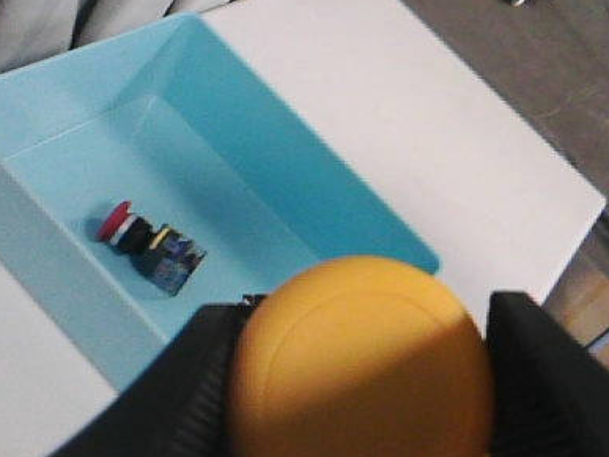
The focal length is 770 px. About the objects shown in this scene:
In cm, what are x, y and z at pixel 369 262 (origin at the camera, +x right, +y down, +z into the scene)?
(1.0, 0.5, 11.4)

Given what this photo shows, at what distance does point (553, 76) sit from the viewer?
1094 mm

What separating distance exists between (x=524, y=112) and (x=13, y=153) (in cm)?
65.4

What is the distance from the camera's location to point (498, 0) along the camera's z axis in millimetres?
1143

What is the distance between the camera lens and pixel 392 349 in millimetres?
108

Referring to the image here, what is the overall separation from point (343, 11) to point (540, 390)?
903mm

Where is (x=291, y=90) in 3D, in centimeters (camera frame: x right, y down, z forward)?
(-1.4, -14.7, 82.3)

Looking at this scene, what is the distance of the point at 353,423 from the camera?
0.106 m

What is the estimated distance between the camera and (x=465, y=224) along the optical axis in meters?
0.838

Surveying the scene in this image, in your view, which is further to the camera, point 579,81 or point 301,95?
point 579,81

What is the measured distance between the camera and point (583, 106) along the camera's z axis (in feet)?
3.562

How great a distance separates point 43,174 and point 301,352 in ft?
1.839

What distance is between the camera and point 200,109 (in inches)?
28.07

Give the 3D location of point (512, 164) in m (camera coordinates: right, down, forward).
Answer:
(0.258, -0.078, 0.937)

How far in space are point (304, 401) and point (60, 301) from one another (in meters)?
0.475

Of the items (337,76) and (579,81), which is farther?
(579,81)

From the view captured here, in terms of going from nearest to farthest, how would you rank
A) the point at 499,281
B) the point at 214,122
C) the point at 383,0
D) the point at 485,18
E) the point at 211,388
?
the point at 211,388, the point at 214,122, the point at 499,281, the point at 383,0, the point at 485,18

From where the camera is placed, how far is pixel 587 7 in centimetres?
127.0

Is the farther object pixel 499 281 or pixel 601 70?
pixel 601 70

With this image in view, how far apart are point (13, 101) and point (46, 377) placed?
191 millimetres

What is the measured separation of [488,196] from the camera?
88.4 centimetres

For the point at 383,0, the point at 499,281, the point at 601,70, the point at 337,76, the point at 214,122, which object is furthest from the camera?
the point at 601,70

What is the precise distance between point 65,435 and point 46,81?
0.801ft
